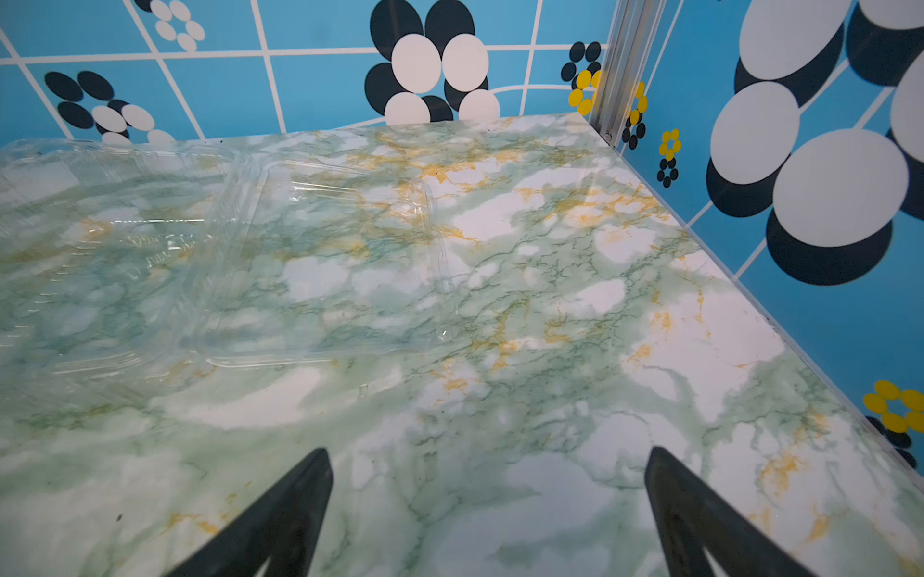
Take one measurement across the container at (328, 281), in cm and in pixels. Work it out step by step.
Physical size ≈ 16.6 cm
Edges: (218, 264), (441, 244)
Size in pixels = √((441 − 218)² + (264 − 244)²) = 224 px
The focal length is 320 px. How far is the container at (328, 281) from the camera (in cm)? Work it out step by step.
Depth = focal length × physical size / size in pixels = 320 × 16.6 / 224 = 23.7 cm
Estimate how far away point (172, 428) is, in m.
0.165
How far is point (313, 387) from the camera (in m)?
0.183
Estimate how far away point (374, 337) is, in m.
0.205
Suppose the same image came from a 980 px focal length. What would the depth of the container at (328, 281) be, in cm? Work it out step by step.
Depth = focal length × physical size / size in pixels = 980 × 16.6 / 224 = 72.6 cm
